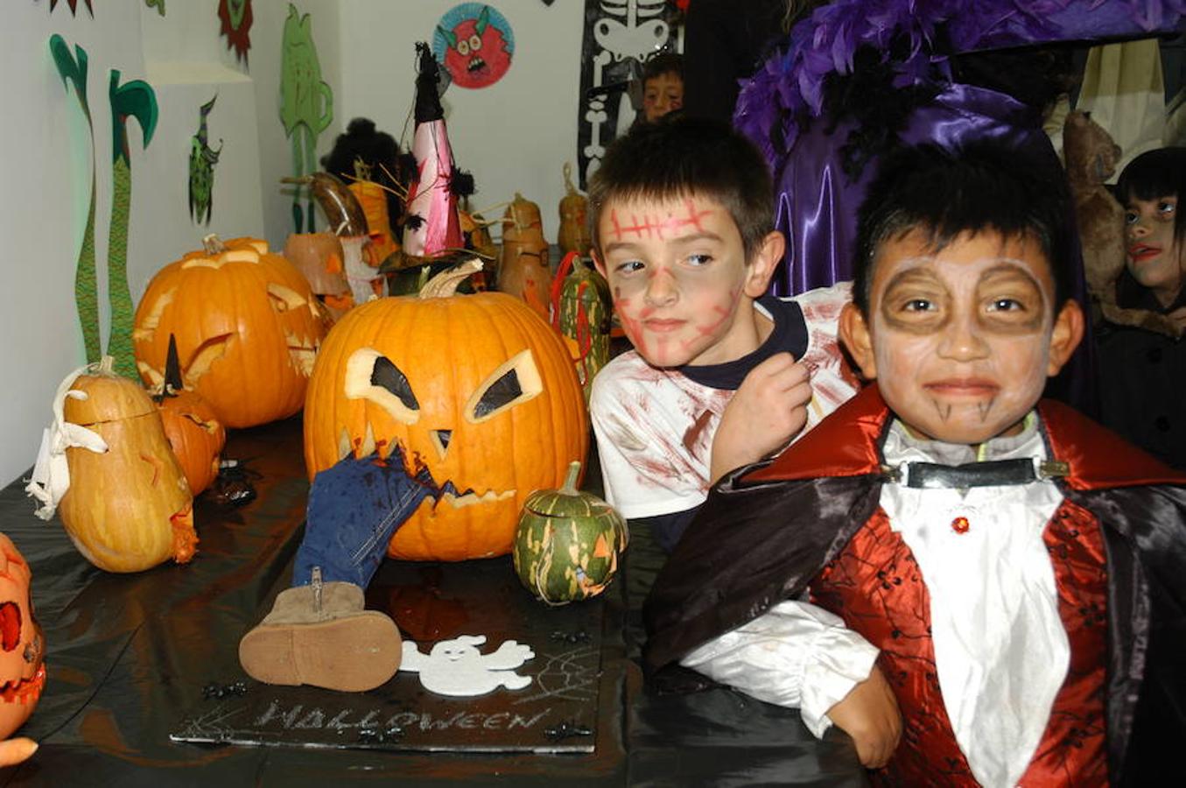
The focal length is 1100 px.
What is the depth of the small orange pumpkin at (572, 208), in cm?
424.2
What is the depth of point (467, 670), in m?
1.423
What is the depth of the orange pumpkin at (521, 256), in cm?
338.3
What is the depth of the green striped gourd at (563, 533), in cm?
158.2
